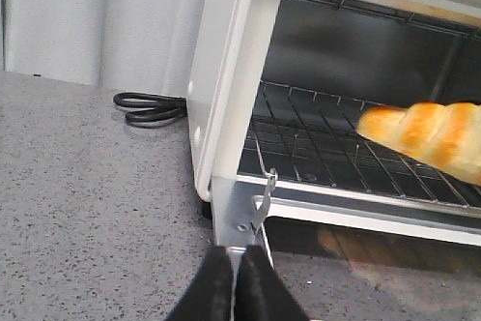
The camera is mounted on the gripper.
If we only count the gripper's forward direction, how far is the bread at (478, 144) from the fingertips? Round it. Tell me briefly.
21 centimeters along the approach axis.
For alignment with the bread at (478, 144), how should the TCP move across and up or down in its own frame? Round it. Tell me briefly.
The gripper should go 17 centimeters right and 4 centimeters down.
